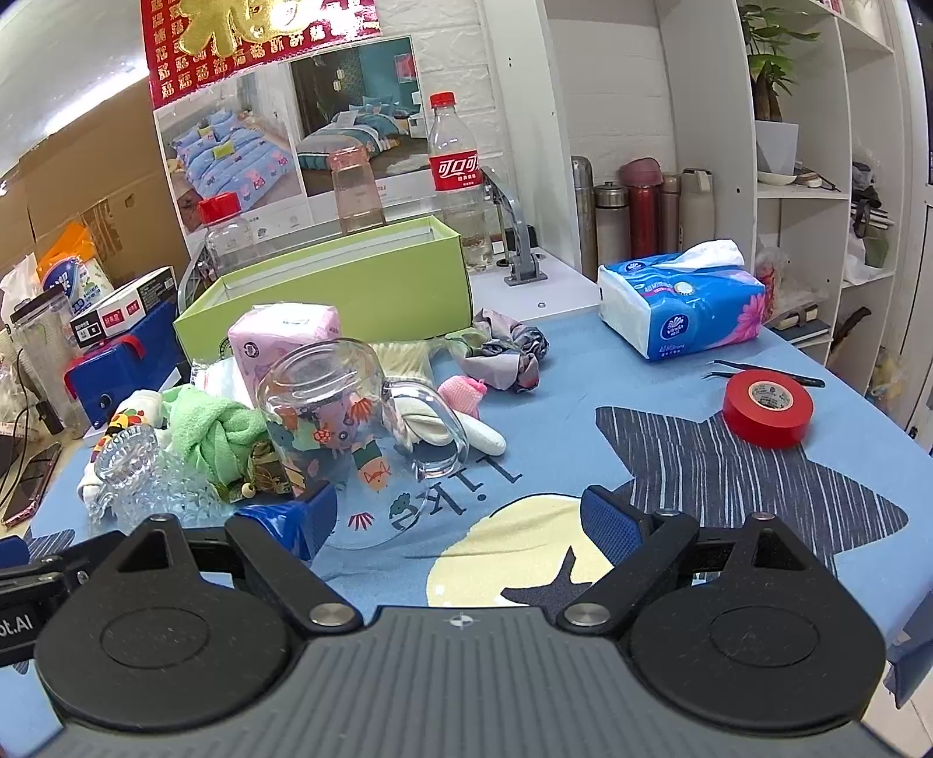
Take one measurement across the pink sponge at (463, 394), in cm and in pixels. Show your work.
Actual size ~ 2.8 cm
Opposite edges: (440, 386), (480, 400)
Size in the image = sqrt((480 - 440)**2 + (400 - 386)**2) = 42 px
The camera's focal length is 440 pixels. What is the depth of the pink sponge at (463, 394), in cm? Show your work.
Distance = focal length * actual size / size in the image = 440 * 2.8 / 42 = 29.3 cm
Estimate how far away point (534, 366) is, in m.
0.323
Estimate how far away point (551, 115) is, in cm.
43.6
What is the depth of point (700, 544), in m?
0.078
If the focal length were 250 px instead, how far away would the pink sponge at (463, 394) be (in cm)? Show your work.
Distance = focal length * actual size / size in the image = 250 * 2.8 / 42 = 16.7 cm
